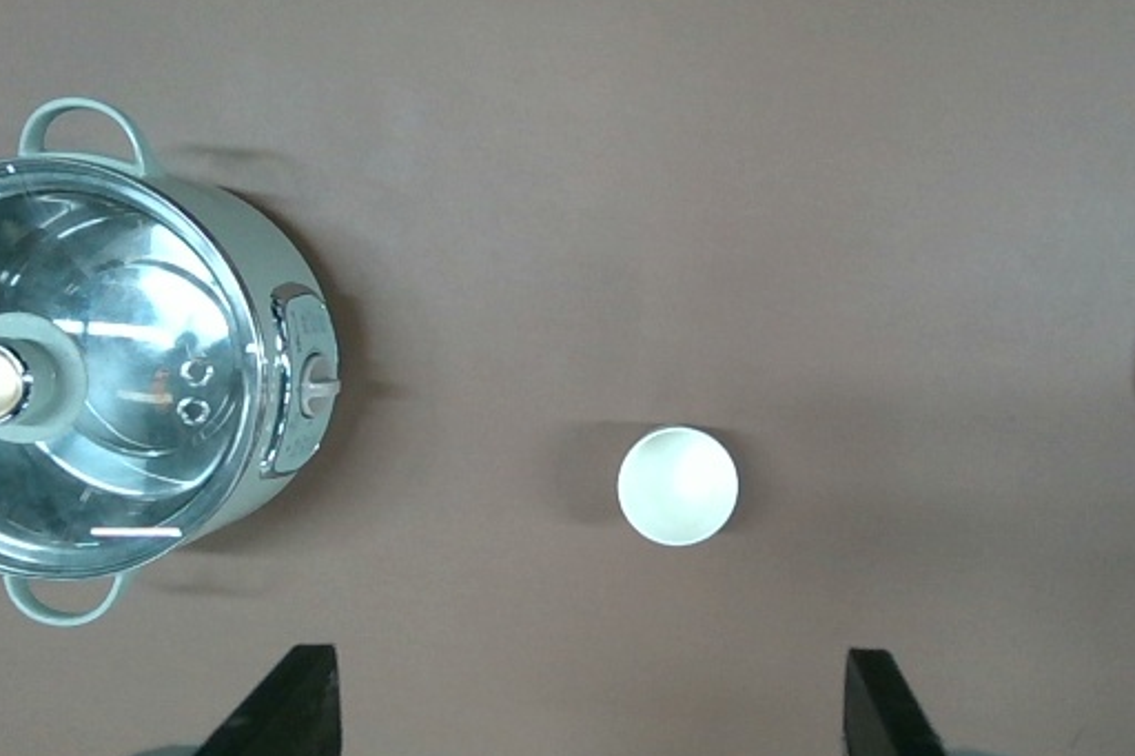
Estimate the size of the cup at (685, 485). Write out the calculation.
Actual size ≈ 7.7 cm
Endpoints: (617, 485), (737, 485)
Apparent size = 737 - 617 = 120 px
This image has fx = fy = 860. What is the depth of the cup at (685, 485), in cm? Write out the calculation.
Depth = focal length * actual size / apparent size = 860 * 7.7 / 120 = 55.2 cm
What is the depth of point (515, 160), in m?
0.614
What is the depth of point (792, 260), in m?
0.625
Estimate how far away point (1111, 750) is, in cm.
66.6
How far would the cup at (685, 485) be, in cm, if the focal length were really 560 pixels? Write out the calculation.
Depth = focal length * actual size / apparent size = 560 * 7.7 / 120 = 35.9 cm
